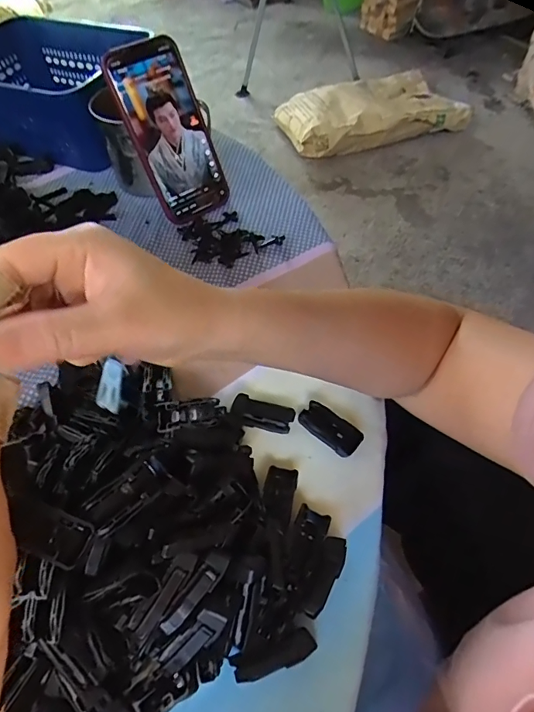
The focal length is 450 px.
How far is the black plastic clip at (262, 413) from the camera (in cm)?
33.3
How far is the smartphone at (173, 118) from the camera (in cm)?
44.9
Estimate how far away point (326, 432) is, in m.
0.322
